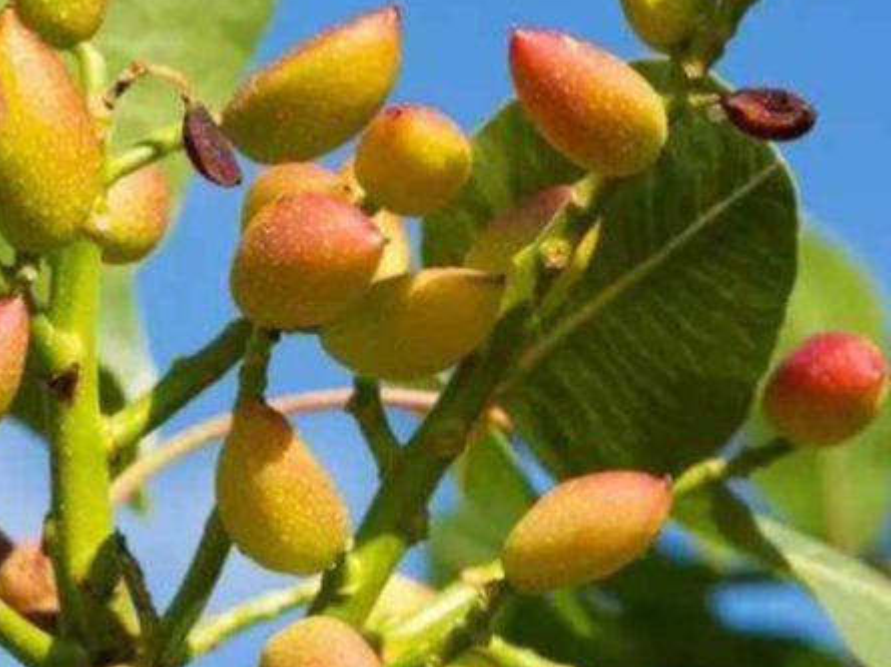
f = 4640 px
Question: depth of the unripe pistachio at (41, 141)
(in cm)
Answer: 39.8 cm

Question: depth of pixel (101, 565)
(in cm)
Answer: 41.5 cm

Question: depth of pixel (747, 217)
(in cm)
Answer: 44.7 cm

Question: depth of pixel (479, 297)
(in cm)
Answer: 41.9 cm

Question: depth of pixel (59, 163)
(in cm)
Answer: 39.9 cm

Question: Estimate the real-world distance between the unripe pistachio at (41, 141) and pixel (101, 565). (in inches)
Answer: 1.6 in

